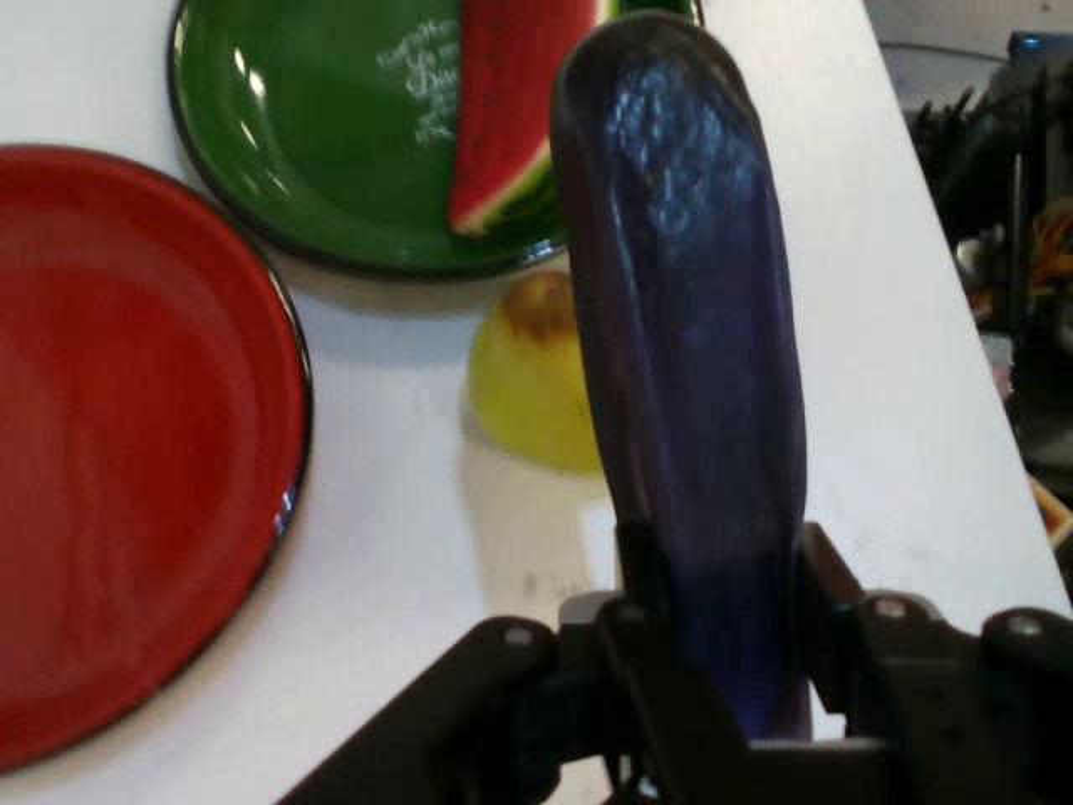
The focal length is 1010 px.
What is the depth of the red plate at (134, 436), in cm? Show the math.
Actual size ≈ 19.8 cm
Edges: (155, 171), (155, 691)
Size in the image = 691 − 171 = 520 px
Depth = focal length × actual size / size in the image = 1010 × 19.8 / 520 = 38.5 cm
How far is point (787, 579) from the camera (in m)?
0.169
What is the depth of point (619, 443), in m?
0.171
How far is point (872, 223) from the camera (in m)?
0.429
